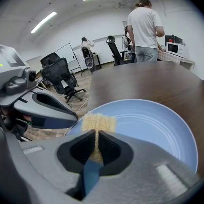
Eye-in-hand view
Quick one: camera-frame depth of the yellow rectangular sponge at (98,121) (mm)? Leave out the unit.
122
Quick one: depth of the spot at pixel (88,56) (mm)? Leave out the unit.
2122
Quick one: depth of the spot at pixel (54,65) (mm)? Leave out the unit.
769
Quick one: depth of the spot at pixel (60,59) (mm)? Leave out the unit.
765
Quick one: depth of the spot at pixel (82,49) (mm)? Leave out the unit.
1858
